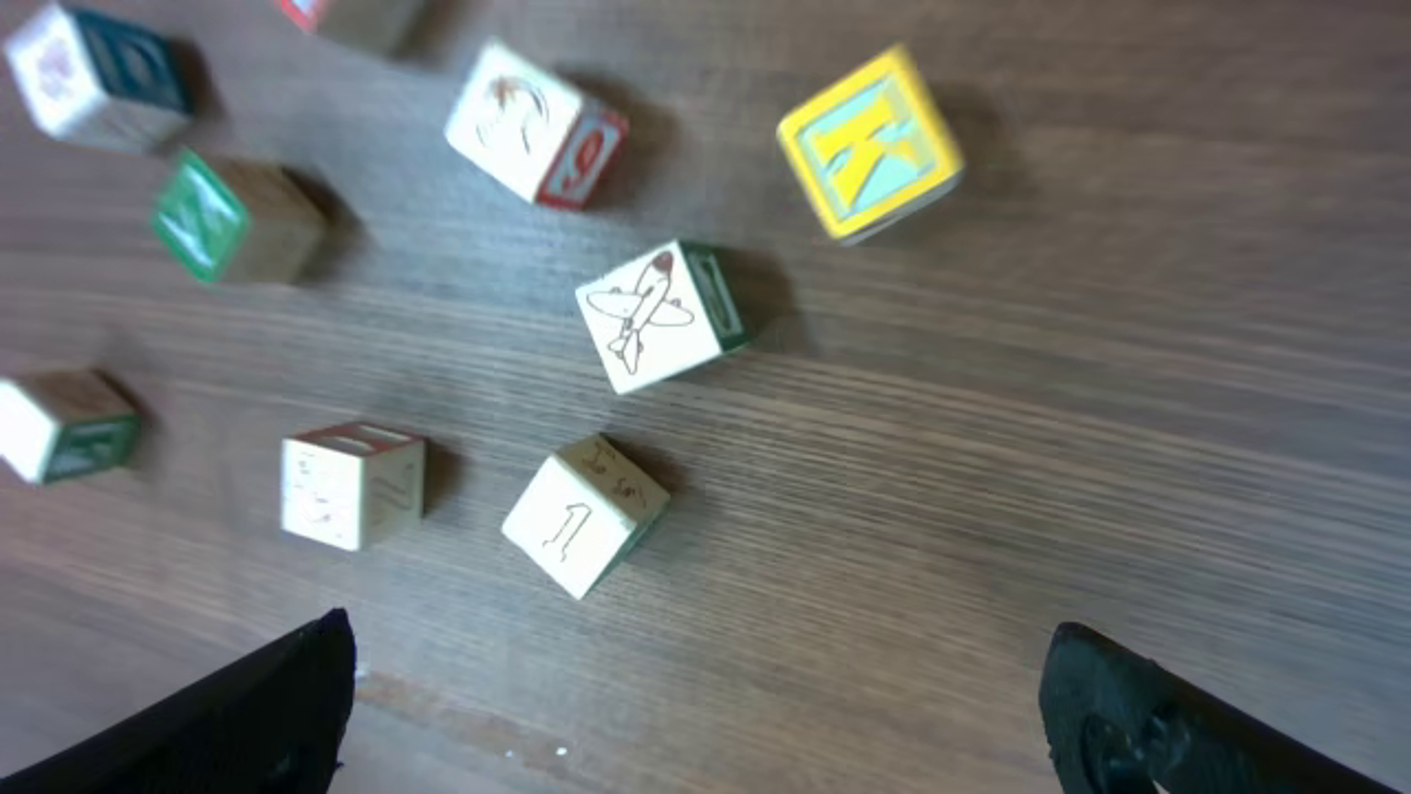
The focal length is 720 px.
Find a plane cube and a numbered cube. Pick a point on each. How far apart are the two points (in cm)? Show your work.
Plane cube: pixel (658, 307), depth ~ 17.7 cm
Numbered cube: pixel (532, 131), depth ~ 18.1 cm
Difference across the image ~ 5.6 cm
Depth difference = 18.1 - 17.7 = 0.4 cm
Distance = sqrt(difference across the image**2 + depth difference**2) = sqrt(5.6**2 + 0.4**2) = 5.6 cm
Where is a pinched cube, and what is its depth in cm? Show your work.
Pixel: (589, 506)
Opposite edges: (537, 564), (627, 461)
Size in the image = sqrt((627 - 537)**2 + (564 - 461)**2) = 137 px
True size ~ 3.8 cm
Distance from the camera = focal length * true size / size in the image = 720 * 3.8 / 137 = 20.0 cm
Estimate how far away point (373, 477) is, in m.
0.219
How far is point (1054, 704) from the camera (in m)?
0.091
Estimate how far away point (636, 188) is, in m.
0.206
